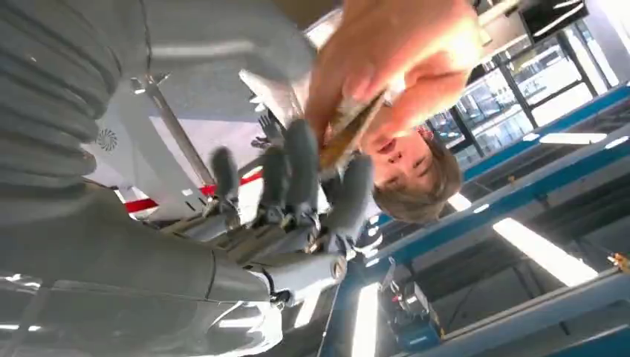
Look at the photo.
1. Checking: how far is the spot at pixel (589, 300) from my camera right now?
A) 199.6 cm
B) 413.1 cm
A
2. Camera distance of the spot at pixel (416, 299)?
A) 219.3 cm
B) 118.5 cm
A
